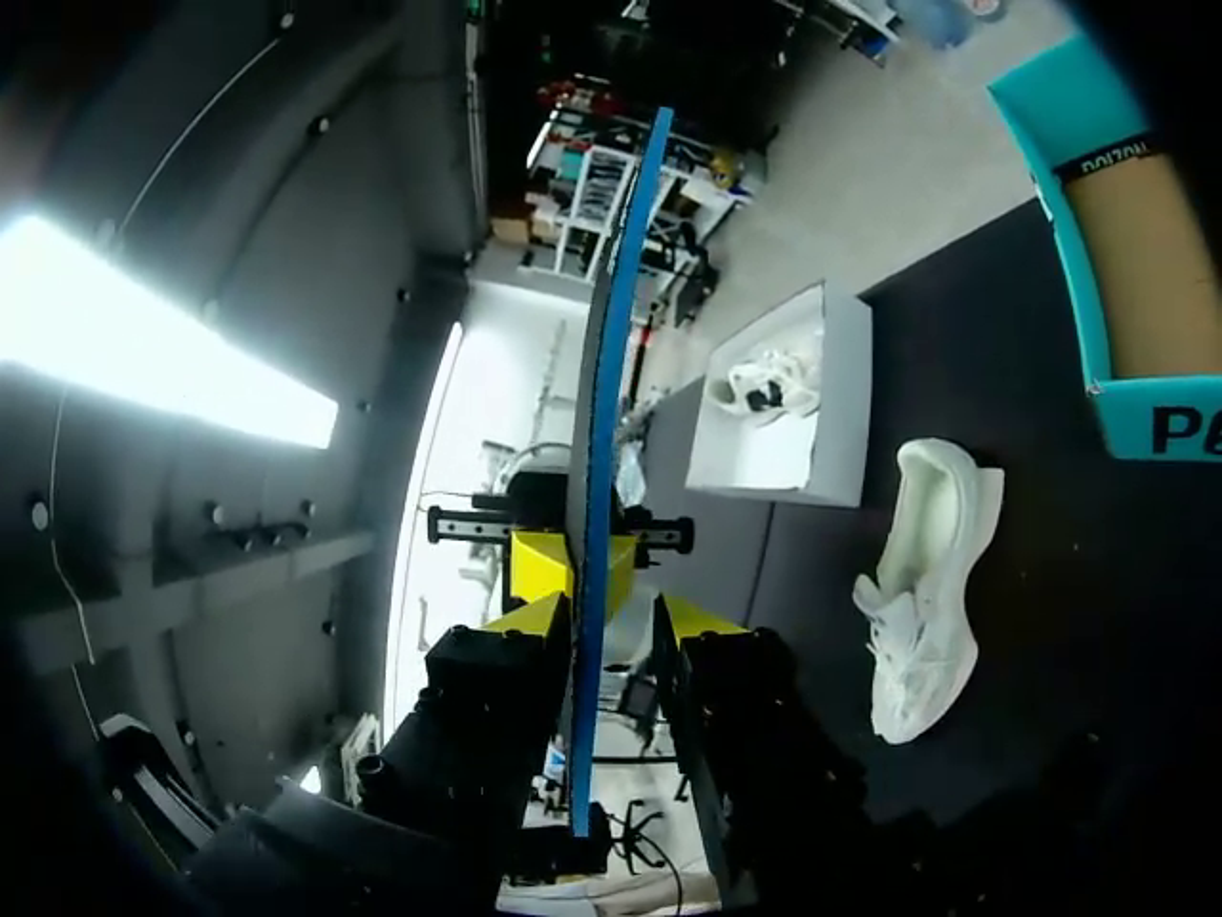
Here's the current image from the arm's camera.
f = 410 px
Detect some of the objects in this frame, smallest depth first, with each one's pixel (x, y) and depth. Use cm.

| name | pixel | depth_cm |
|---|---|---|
| white shoe | [923, 646] | 22.2 |
| white open box | [820, 459] | 43.0 |
| white shoe | [772, 384] | 60.8 |
| brown cardboard box | [506, 230] | 434.3 |

